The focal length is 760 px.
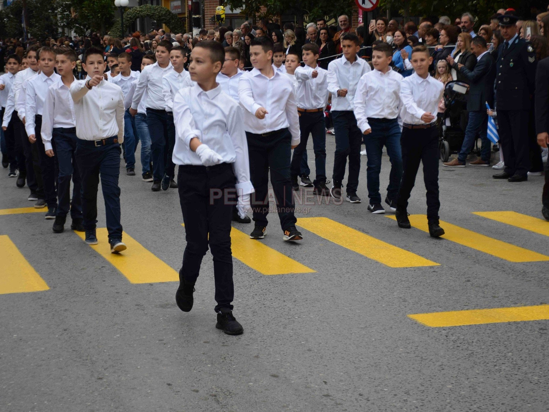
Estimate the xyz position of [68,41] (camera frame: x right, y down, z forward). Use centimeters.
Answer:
(-1044, -833, 3877)

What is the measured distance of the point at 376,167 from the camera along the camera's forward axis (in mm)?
9916

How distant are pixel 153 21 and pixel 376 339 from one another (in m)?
44.4

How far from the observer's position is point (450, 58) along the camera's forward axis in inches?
536

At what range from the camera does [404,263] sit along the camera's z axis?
298 inches

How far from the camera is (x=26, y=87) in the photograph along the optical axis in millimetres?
9883

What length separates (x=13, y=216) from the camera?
1015 cm

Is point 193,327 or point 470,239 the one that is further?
point 470,239

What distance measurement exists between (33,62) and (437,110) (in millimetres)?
5784

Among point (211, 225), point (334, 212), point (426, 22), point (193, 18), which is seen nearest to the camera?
point (211, 225)

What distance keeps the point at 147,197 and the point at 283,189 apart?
3.33m

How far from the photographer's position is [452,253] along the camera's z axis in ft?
26.0

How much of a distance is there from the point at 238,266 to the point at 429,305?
6.88 feet

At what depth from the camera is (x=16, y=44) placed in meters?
46.5

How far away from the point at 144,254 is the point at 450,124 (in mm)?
7650

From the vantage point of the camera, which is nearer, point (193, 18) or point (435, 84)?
point (435, 84)

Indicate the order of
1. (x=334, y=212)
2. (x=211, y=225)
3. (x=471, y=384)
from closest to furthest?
(x=471, y=384) → (x=211, y=225) → (x=334, y=212)

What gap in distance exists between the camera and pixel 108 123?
27.0 feet

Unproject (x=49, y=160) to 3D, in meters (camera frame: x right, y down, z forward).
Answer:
(-2.91, -0.59, 9.91)

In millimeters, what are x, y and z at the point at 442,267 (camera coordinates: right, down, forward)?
(1626, 596, 7391)

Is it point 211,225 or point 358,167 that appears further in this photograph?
point 358,167

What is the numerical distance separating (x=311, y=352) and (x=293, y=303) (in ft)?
3.64

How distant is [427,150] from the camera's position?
8.70m
